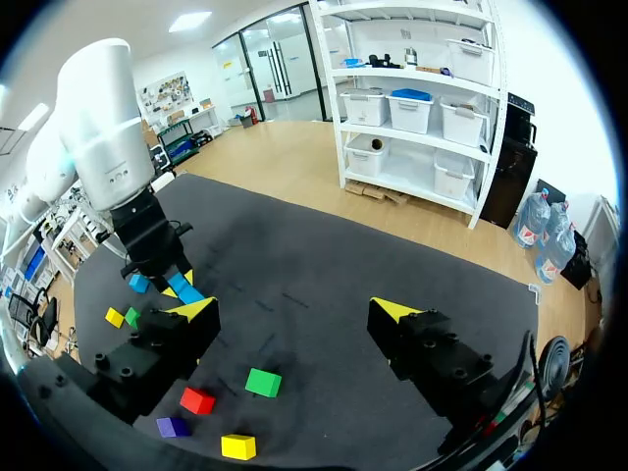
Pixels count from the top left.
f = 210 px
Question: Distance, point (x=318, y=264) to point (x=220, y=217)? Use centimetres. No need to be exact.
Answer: 28 cm

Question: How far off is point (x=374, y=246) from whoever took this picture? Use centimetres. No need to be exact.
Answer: 33 cm

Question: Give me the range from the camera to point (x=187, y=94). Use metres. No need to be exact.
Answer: 2.95 m

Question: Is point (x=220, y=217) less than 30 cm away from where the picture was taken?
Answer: Nope

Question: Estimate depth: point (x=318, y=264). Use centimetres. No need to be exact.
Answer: 33 cm

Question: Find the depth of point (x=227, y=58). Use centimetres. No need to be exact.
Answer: 293 cm

